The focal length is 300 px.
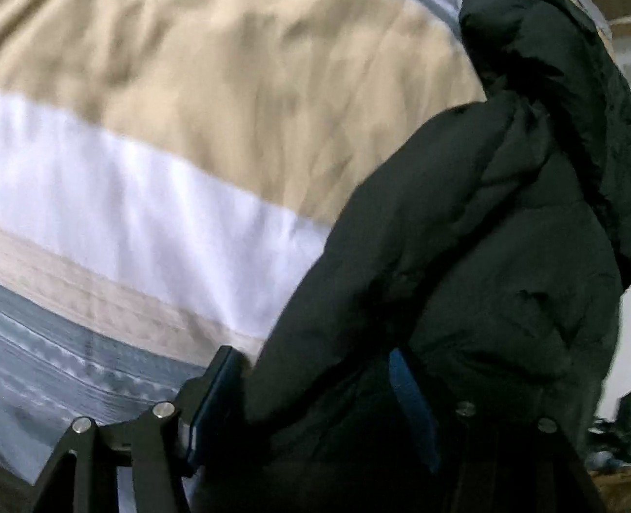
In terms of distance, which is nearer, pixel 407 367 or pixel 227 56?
pixel 407 367

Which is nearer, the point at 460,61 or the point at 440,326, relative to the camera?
the point at 440,326

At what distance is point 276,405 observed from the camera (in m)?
0.102

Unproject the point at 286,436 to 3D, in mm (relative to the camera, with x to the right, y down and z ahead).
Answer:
(-12, 72, 105)

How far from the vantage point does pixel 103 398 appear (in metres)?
0.104

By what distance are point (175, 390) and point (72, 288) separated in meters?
0.068

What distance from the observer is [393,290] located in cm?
11.6

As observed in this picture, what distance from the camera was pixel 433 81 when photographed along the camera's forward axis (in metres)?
0.166

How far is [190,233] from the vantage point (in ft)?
0.407

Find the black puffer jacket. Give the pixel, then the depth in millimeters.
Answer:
[505, 256], 129 millimeters

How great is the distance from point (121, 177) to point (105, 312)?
2.44 inches

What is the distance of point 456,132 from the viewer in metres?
0.120

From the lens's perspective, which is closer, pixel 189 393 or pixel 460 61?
pixel 189 393

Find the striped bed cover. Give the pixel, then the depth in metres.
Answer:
[134,197], 0.118 metres

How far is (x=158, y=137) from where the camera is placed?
12.2cm

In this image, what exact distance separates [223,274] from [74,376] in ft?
0.299

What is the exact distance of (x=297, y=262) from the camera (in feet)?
0.439

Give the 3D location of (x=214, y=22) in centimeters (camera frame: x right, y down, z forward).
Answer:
(-5.6, -13.1, 12.3)

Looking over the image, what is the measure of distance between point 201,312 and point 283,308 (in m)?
0.036
